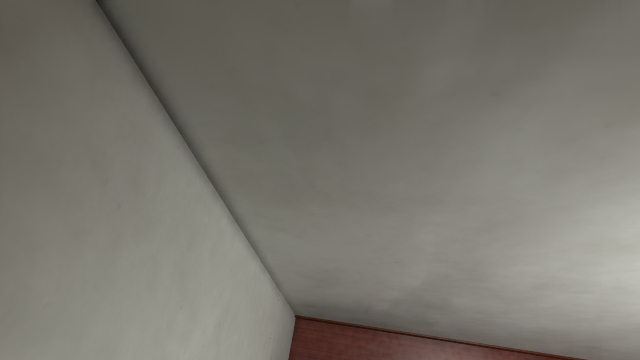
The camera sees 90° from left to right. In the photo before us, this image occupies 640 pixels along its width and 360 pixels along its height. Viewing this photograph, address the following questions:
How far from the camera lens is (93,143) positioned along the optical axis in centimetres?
46.1

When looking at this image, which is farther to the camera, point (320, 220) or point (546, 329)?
point (546, 329)

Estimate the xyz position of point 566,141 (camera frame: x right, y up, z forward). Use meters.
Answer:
(0.408, 0.064, 0.532)

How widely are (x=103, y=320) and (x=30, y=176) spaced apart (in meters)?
0.265

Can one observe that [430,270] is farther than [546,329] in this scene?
No

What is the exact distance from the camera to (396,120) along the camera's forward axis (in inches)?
21.64

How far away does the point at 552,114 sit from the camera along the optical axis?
0.490m

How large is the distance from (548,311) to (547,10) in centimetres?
141.2

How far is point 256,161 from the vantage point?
72.2 cm

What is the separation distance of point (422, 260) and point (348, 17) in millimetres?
874

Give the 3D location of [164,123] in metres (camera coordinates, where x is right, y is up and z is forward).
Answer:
(-0.299, 0.109, 0.618)

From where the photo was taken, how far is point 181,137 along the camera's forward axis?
2.231 ft

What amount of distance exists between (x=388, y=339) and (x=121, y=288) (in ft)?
7.131

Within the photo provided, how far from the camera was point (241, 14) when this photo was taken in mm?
429

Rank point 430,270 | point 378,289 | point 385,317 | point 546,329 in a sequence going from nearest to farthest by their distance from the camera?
point 430,270 < point 378,289 < point 546,329 < point 385,317

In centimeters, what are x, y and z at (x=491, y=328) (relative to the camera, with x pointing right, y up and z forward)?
(94.5, -81.9, 177.0)

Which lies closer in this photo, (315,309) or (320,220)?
(320,220)

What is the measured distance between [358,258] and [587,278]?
0.708 metres

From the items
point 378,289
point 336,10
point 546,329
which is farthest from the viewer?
point 546,329

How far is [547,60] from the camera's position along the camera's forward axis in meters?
0.418

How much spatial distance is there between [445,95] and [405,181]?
0.248 metres

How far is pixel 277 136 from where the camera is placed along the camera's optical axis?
63.5 centimetres

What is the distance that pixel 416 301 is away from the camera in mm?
1529
